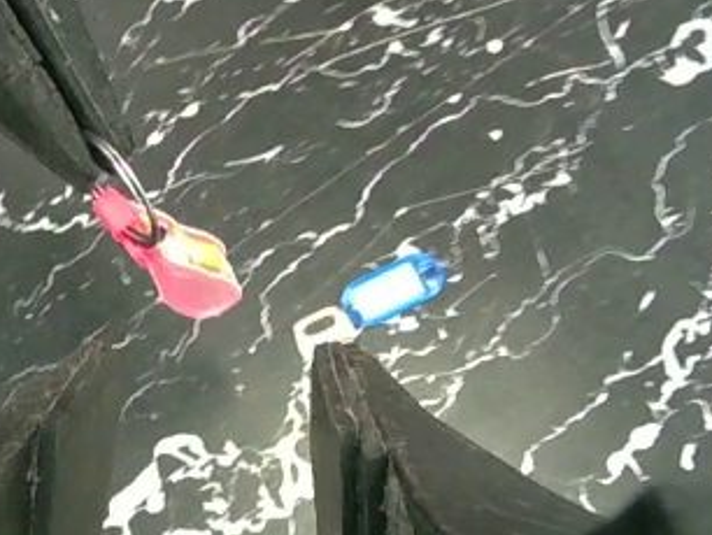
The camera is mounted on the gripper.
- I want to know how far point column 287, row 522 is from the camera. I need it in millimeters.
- approximately 380 millimetres
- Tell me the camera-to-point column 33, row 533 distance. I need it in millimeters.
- approximately 88 millimetres
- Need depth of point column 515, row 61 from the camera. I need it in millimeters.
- approximately 458 millimetres
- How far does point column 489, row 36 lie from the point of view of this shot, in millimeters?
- approximately 462 millimetres
